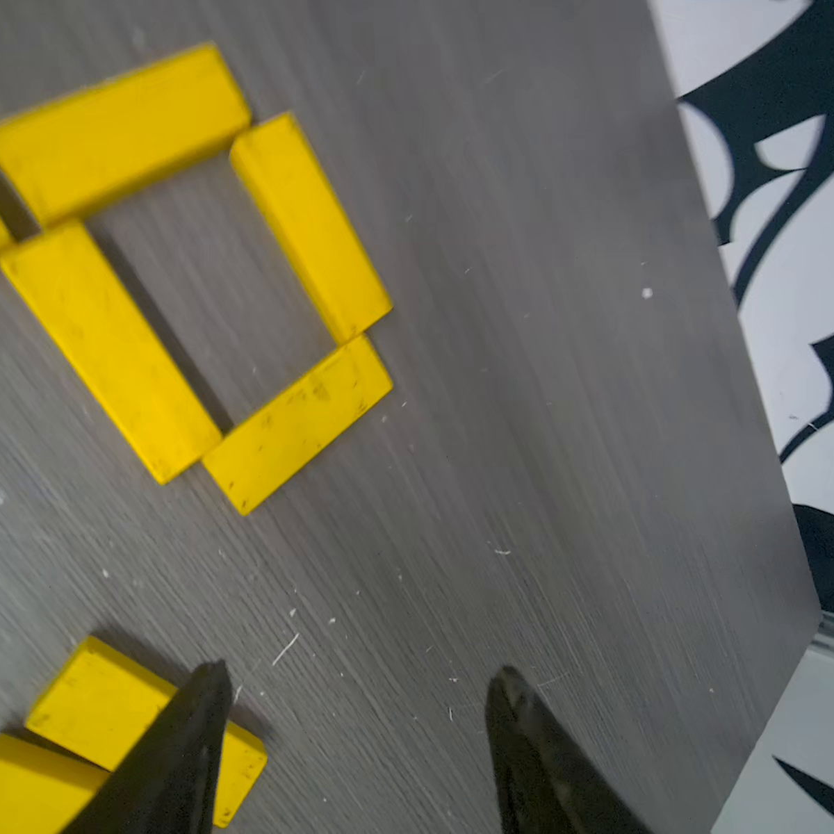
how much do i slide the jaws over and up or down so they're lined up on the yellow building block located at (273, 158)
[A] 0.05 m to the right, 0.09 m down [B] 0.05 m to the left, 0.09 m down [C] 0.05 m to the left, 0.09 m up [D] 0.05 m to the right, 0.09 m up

C

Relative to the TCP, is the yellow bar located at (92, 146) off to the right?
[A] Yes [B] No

B

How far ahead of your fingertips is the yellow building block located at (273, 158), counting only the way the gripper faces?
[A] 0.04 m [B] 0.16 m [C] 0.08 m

B

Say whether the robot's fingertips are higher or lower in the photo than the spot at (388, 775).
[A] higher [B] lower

A

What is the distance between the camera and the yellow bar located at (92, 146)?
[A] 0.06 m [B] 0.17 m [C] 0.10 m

B

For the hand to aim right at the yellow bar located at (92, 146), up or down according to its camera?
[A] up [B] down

A

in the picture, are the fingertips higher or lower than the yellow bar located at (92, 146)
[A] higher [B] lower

B

